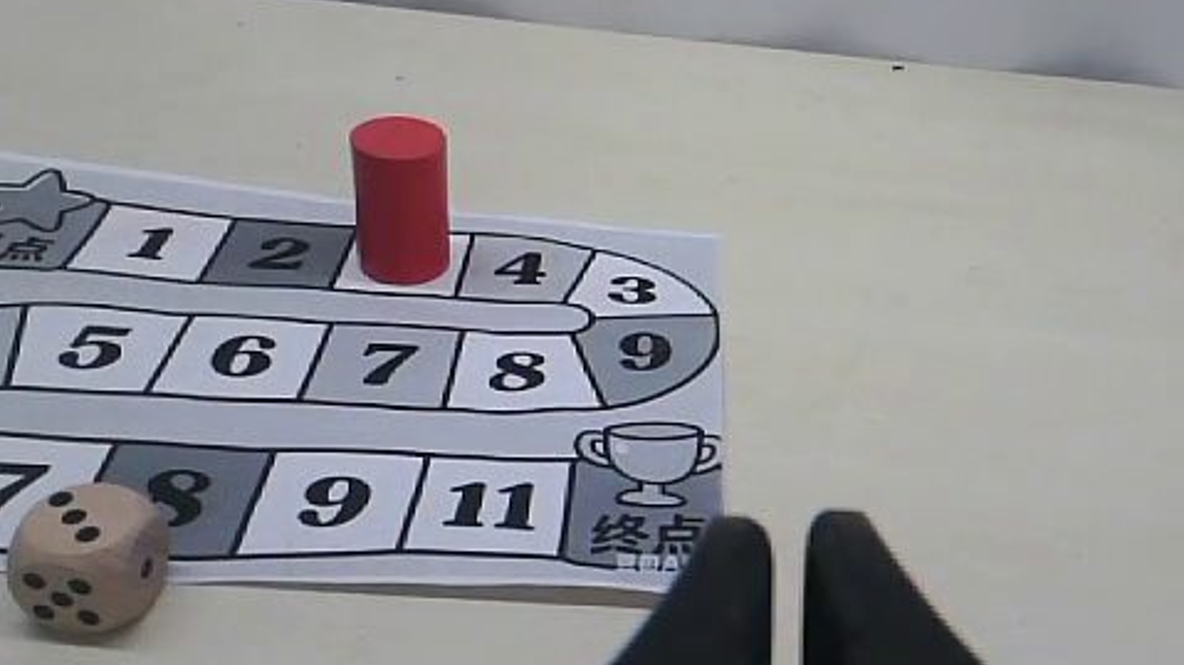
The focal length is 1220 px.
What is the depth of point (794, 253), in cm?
52.5
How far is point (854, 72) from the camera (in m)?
0.696
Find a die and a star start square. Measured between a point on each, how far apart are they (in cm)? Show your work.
Die: at (90, 547), depth: about 31.0 cm
Star start square: at (35, 221), depth: about 47.0 cm
Offset in the image plane: about 14.3 cm
Depth offset = 47.0 - 31.0 = 16.0 cm
Total distance = sqrt(offset in the image plane^2 + depth offset^2) = sqrt(14.3^2 + 16.0^2) = 21.5 cm
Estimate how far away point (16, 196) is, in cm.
48.2
